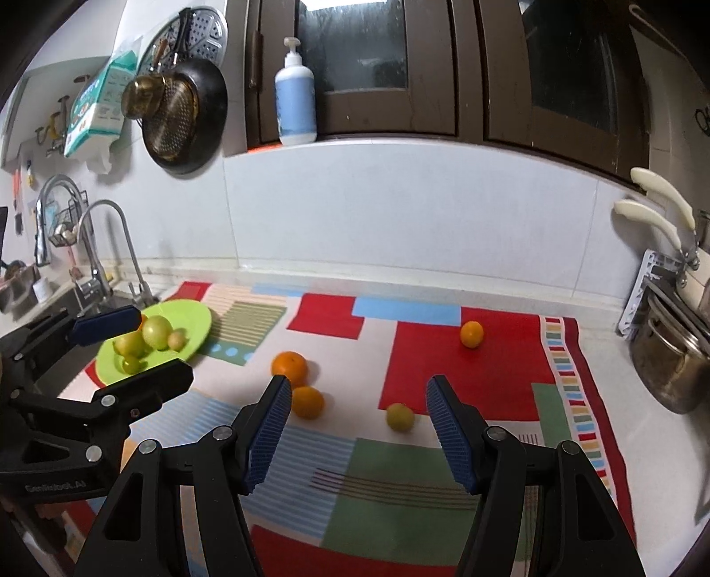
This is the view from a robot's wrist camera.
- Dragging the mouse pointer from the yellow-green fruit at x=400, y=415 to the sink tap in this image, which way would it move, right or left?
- Left
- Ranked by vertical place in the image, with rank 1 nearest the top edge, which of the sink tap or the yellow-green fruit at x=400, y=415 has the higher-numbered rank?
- The yellow-green fruit
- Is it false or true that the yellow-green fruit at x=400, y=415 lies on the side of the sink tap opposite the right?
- False
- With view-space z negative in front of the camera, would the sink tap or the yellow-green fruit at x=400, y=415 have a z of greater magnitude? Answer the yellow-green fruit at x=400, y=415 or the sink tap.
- The sink tap
